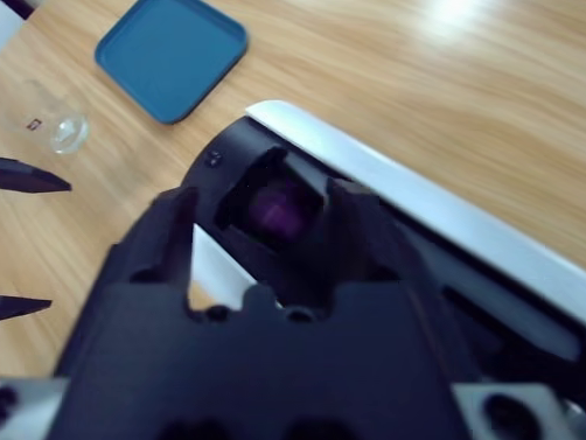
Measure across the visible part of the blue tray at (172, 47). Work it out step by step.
Actual size ≈ 16.8 cm
Opposite edges: (129, 93), (210, 6)
Size in the image = √((210 - 129)² + (93 - 6)²) = 119 px
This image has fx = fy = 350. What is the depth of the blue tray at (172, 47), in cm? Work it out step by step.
Distance = focal length · actual size / size in the image = 350 · 16.8 / 119 = 49.4 cm
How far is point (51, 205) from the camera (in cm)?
48.1
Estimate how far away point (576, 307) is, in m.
0.096
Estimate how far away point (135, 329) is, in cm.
5.4
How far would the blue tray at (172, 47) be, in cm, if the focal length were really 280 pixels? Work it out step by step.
Distance = focal length · actual size / size in the image = 280 · 16.8 / 119 = 39.5 cm
